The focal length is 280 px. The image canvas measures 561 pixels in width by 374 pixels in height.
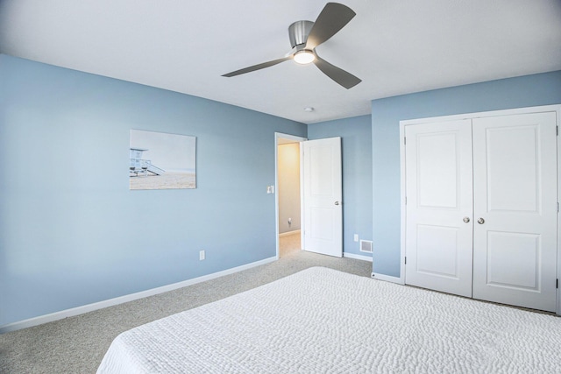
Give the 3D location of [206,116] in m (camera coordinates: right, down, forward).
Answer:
(-0.99, -0.95, 3.79)

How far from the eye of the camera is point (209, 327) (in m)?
1.37

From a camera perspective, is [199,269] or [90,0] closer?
[90,0]

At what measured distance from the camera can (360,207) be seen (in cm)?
484

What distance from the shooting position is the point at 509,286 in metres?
3.00

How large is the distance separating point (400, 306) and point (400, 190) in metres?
2.31

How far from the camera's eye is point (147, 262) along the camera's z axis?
322cm

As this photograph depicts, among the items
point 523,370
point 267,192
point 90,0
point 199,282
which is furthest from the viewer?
point 267,192

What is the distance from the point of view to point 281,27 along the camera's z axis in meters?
2.01

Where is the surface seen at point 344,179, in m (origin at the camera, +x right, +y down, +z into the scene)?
(1.14, -0.12, 5.00)

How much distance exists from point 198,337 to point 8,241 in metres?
2.25

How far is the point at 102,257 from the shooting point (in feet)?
9.45

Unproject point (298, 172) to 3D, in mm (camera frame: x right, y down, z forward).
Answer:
(474, -393, 7453)

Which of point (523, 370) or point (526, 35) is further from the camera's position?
point (526, 35)

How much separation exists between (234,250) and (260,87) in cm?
229

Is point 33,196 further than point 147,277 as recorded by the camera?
No

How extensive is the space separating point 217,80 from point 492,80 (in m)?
2.97

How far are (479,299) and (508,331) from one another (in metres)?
2.24

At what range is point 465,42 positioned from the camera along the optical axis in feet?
7.40

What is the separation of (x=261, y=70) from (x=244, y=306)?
7.11 ft

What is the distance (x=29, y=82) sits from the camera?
2.51m

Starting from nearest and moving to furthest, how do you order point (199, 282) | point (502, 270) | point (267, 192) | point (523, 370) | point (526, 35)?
point (523, 370) < point (526, 35) < point (502, 270) < point (199, 282) < point (267, 192)

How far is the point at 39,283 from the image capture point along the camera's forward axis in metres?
2.54
